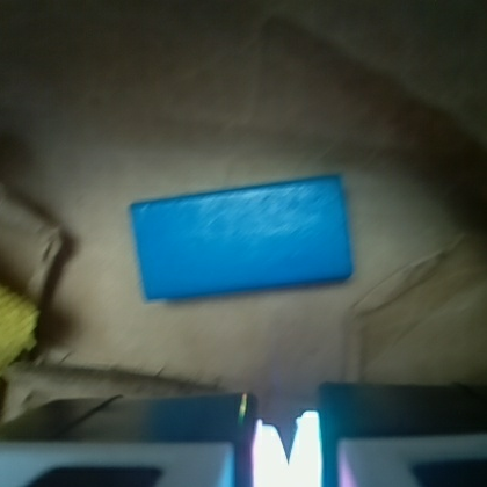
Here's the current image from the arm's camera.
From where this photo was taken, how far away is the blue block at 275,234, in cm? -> Its depth is about 10.7 cm.
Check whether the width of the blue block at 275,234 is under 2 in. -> Yes.
